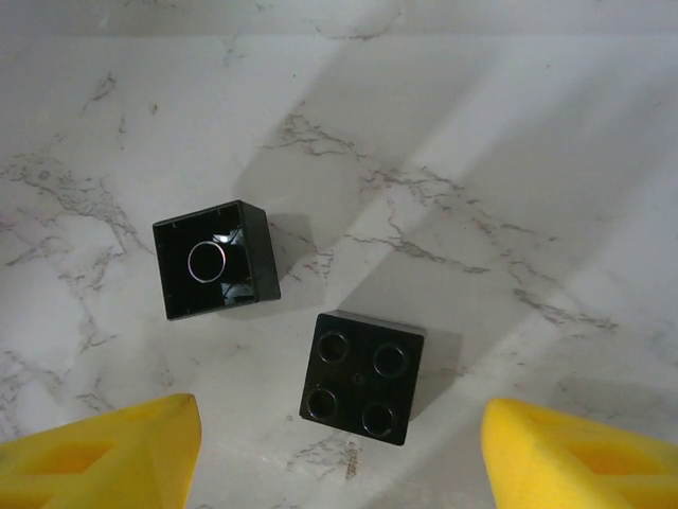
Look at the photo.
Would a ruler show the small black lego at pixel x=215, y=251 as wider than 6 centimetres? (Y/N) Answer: N.
